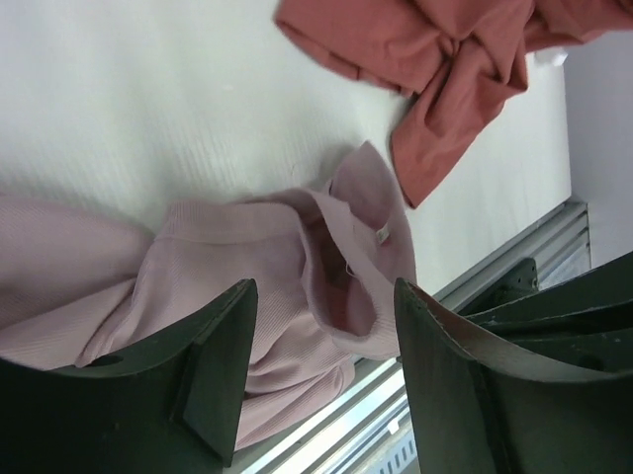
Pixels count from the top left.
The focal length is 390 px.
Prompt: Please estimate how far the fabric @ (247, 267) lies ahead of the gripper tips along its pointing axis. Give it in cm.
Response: 6.6cm

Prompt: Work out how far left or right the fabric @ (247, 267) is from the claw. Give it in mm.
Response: 50mm to the left

